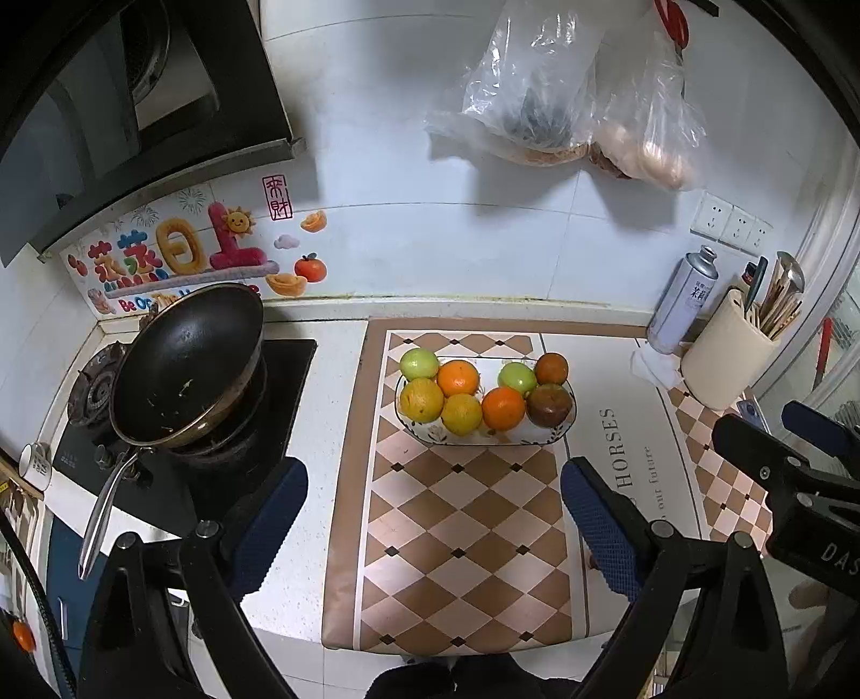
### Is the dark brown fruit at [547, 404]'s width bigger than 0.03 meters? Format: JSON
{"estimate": true}

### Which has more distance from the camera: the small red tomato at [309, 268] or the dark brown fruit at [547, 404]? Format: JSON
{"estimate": "small red tomato"}

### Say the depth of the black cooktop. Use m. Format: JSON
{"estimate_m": 0.382}

